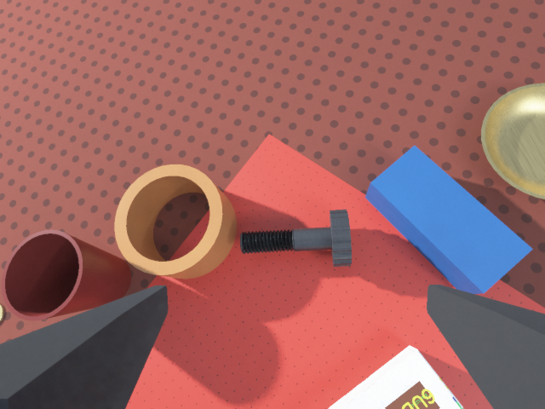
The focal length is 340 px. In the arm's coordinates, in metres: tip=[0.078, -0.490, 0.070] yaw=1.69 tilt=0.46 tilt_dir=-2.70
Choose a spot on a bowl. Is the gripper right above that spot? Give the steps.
Bowl: pixel (518, 138)
Spot straight below the gripper: (312, 300)
Gap right in the image ≈ 0.192 m
Gap up in the image ≈ 0.140 m
Image right, in the arm's axes = (cos(yaw), sin(yaw)) = (cos(1.69), sin(1.69)) = (-0.119, 0.993)
Image up, in the arm's axes = (-sin(yaw), cos(yaw)) = (-0.993, -0.119)
Move = gap right * image right + gap up * image up = 0.192 * (-0.119, 0.993) + 0.140 * (-0.993, -0.119) = (-0.162, 0.174) m
Target = tip + move = (0.078, -0.490) + (-0.162, 0.174) = (-0.084, -0.316) m
Length of the move = sqrt((-0.162)^2 + 0.174^2) = 0.238 m
Lined up (within 0.02 m)? 0.238 >= 0.02, so no
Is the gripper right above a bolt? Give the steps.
Bolt: pixel (306, 239)
Spot straight below the gripper: (312, 300)
Gap right in the image ≈ -0.001 m
Gap up in the image ≈ 0.048 m
Image right, in the arm's axes = (cos(yaw), sin(yaw)) = (cos(1.69), sin(1.69)) = (-0.119, 0.993)
Image up, in the arm's axes = (-sin(yaw), cos(yaw)) = (-0.993, -0.119)
Move = gap right * image right + gap up * image up = -0.001 * (-0.119, 0.993) + 0.048 * (-0.993, -0.119) = (-0.048, -0.007) m
Target = tip + move = (0.078, -0.490) + (-0.048, -0.007) = (0.030, -0.497) m
Length of the move = sqrt((-0.048)^2 + (-0.007)^2) = 0.049 m
Lined up (within 0.02 m)? 0.049 >= 0.02, so no
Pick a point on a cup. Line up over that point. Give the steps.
Cup: pixel (55, 276)
Spot straight below the gripper: (312, 300)
Gap right in the image ≈ -0.224 m
Gap up in the image ≈ 0.022 m
Image right, in the arm's axes = (cos(yaw), sin(yaw)) = (cos(1.69), sin(1.69)) = (-0.119, 0.993)
Image up, in the arm's axes = (-sin(yaw), cos(yaw)) = (-0.993, -0.119)
Move = gap right * image right + gap up * image up = -0.224 * (-0.119, 0.993) + 0.022 * (-0.993, -0.119) = (0.005, -0.225) m
Target = tip + move = (0.078, -0.490) + (0.005, -0.225) = (0.083, -0.715) m
Length of the move = sqrt(0.005^2 + (-0.225)^2) = 0.225 m
Lined up already (within 0.02 m)? 0.225 >= 0.02, so no
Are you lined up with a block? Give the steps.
Block: pixel (445, 223)
Spot straight below the gripper: (312, 300)
Gap right in the image ≈ 0.106 m
Gap up in the image ≈ 0.056 m
Image right, in the arm's axes = (cos(yaw), sin(yaw)) = (cos(1.69), sin(1.69)) = (-0.119, 0.993)
Image up, in the arm's axes = (-sin(yaw), cos(yaw)) = (-0.993, -0.119)
Move = gap right * image right + gap up * image up = 0.106 * (-0.119, 0.993) + 0.056 * (-0.993, -0.119) = (-0.068, 0.099) m
Target = tip + move = (0.078, -0.490) + (-0.068, 0.099) = (0.010, -0.391) m
Length of the move = sqrt((-0.068)^2 + 0.099^2) = 0.120 m
Lined up (within 0.02 m)? 0.120 >= 0.02, so no
